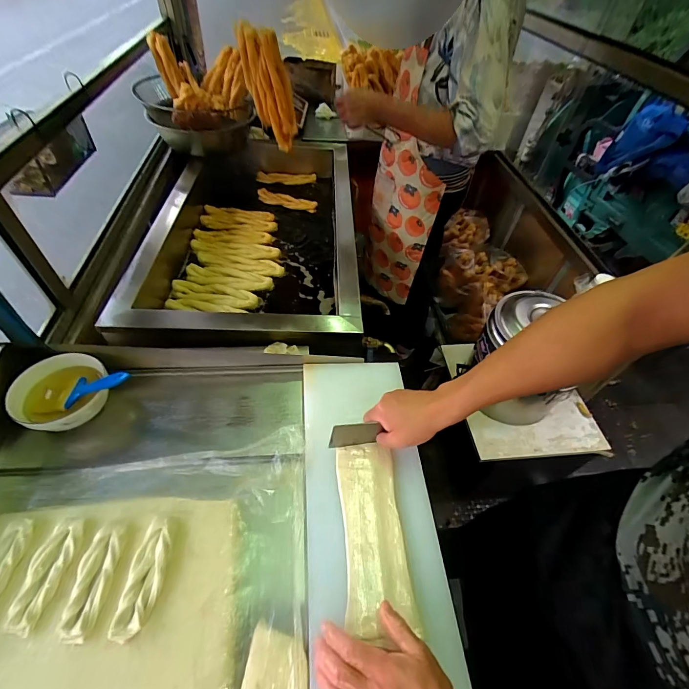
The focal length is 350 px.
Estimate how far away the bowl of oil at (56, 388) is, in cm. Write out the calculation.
Opposite edges: (5, 394), (109, 393)
Actual span ≈ 16.2 cm
Apparent span = √((109 − 5)² + (394 − 393)²) = 104 px
Depth = focal length × actual span ÷ apparent span = 350 × 16.2 ÷ 104 = 54.5 cm
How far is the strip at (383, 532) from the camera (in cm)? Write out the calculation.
Opposite edges: (351, 445), (386, 648)
Actual span ≈ 28.4 cm
Apparent span = √((386 − 351)² + (648 − 445)²) = 206 px
Depth = focal length × actual span ÷ apparent span = 350 × 28.4 ÷ 206 = 48.3 cm
